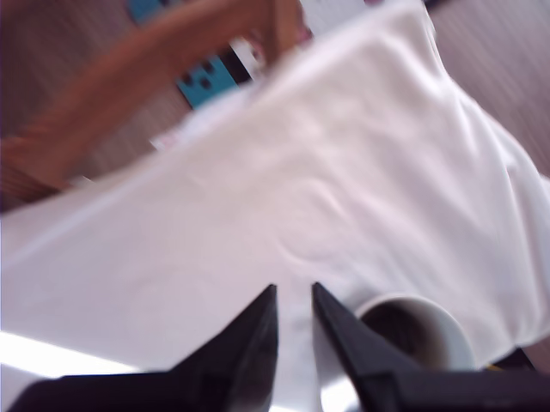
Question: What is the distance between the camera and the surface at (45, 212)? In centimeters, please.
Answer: Somewhere near 28.3 cm.

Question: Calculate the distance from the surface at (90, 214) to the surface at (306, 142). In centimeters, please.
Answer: ~17.0 cm

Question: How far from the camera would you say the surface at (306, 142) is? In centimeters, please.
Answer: Maybe 30.6 cm.

